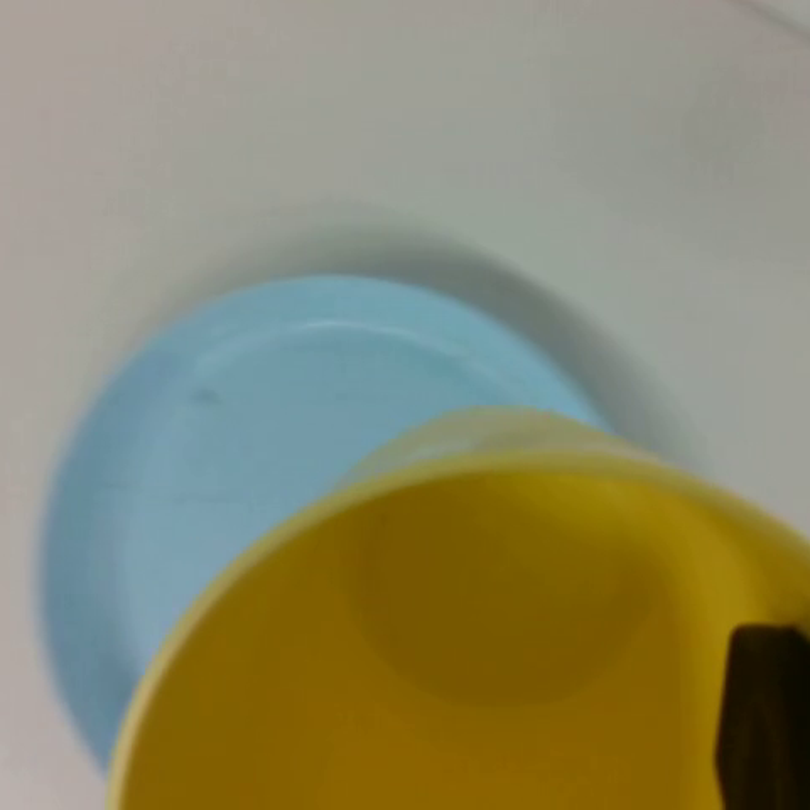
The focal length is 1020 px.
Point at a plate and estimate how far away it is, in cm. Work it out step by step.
Position in the image: (230, 437)
Endpoints: (42, 607), (485, 314)
Size in pixels = √((485 - 42)² + (607 - 314)²) = 531 px
True size ≈ 16.9 cm
Distance from the camera = focal length · true size / size in pixels = 1020 · 16.9 / 531 = 32.5 cm
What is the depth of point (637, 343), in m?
0.324
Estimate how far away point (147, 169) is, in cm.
34.4
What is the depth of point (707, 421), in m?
0.320
